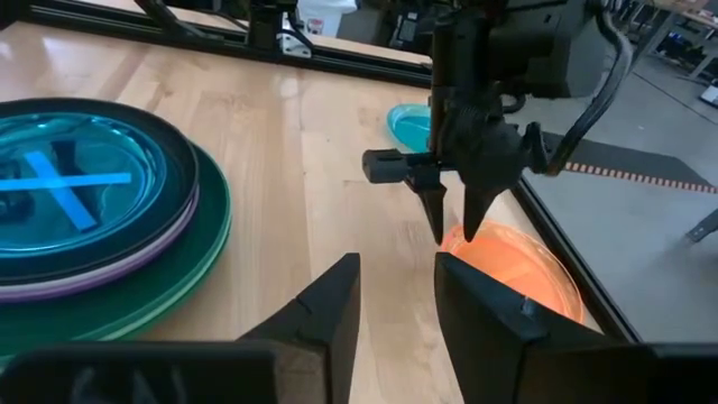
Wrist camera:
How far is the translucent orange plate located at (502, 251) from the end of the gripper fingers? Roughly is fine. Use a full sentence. The gap between the jaw tips and the translucent orange plate located at (502, 251) is about 353mm.
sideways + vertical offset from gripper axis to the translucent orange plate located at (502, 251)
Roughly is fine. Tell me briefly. Shift 155mm right and 145mm down.
